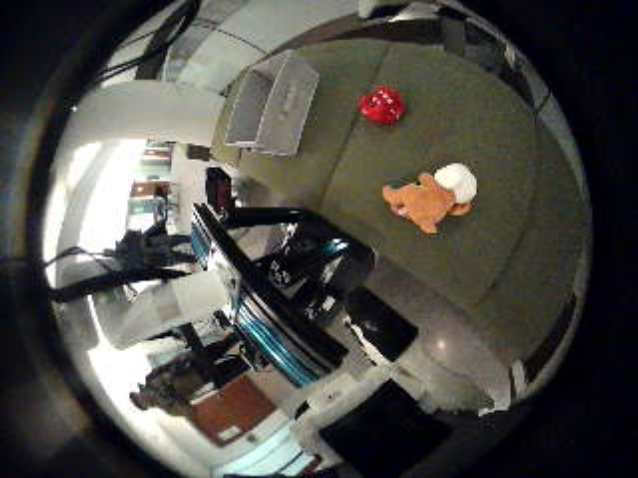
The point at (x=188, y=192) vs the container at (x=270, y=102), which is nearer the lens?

the container at (x=270, y=102)

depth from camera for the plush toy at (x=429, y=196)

around 0.230 m

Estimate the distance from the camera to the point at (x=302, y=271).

around 0.296 m

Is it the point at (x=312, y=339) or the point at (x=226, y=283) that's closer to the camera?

the point at (x=312, y=339)

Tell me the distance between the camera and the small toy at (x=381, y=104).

around 0.267 m

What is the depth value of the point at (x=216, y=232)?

around 0.357 m

